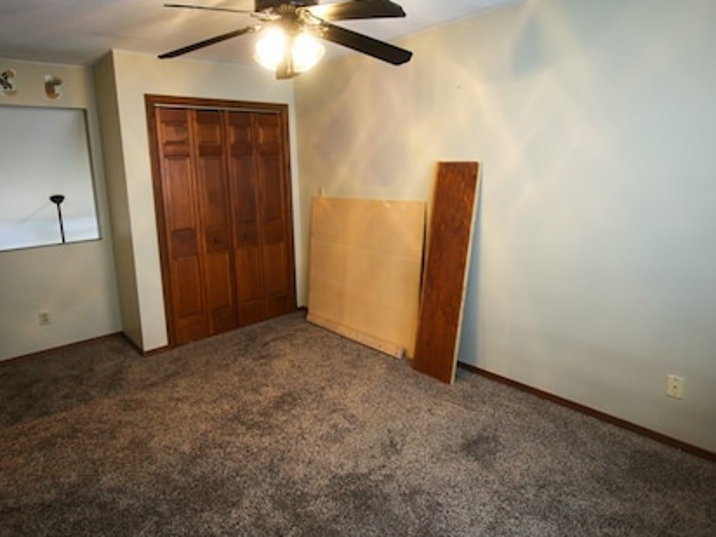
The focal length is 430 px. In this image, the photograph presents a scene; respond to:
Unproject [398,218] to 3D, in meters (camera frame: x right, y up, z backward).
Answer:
(0.30, 0.41, -3.32)

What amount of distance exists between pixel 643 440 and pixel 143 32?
374 cm

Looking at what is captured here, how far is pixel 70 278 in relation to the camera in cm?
349

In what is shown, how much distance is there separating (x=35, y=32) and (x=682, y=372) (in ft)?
13.4

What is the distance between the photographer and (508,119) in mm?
2615

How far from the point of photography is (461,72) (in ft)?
9.07

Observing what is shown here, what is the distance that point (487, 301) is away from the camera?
2961mm

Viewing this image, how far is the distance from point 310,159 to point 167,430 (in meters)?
2.55

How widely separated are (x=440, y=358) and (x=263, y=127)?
8.30 ft

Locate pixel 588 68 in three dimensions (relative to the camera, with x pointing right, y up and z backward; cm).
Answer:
(122, 107, -226)

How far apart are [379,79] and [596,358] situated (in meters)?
2.40

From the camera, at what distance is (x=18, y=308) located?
3287 mm

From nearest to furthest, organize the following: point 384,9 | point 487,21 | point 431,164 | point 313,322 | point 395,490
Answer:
point 384,9 < point 395,490 < point 487,21 < point 431,164 < point 313,322

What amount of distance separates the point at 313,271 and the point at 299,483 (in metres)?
2.19

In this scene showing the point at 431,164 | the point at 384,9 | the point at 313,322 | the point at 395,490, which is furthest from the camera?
the point at 313,322

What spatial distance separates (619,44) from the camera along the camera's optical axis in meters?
2.15

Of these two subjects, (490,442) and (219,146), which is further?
(219,146)

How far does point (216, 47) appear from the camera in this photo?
3.00 metres

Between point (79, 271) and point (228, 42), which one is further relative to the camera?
point (79, 271)

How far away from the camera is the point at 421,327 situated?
3.11 metres

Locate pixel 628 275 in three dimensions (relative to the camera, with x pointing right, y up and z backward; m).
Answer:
(1.41, -0.02, -2.35)

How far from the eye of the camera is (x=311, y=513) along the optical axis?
1.94 metres

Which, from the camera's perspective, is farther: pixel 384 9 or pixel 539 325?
pixel 539 325
